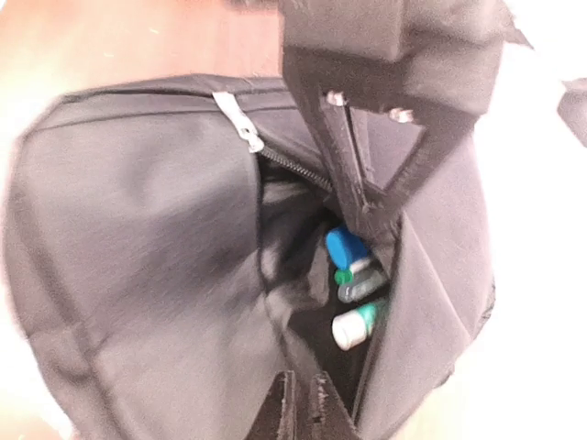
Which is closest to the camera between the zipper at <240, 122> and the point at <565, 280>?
zipper at <240, 122>
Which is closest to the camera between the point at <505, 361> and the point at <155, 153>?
point at <155, 153>
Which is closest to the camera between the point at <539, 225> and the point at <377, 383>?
point at <377, 383>
